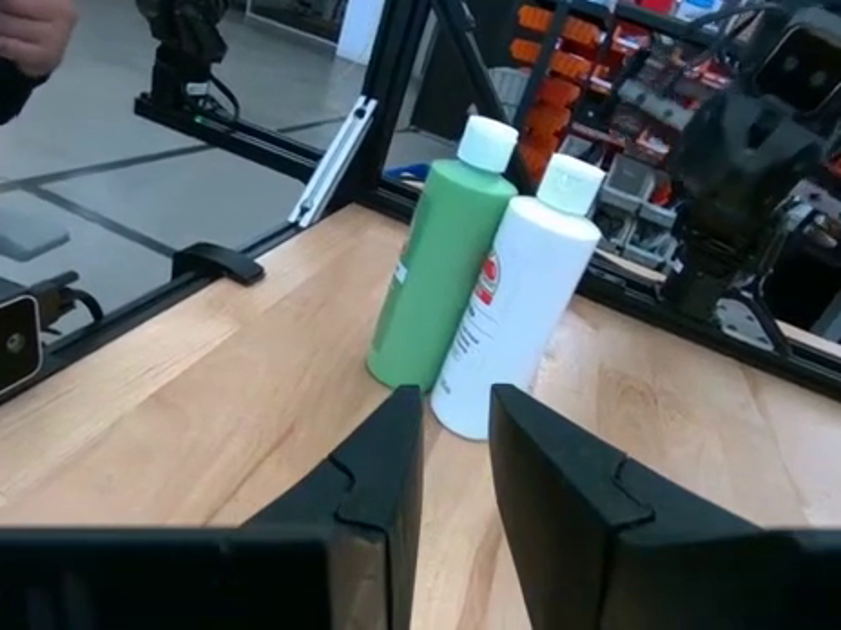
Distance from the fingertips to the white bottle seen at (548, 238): 187 mm.
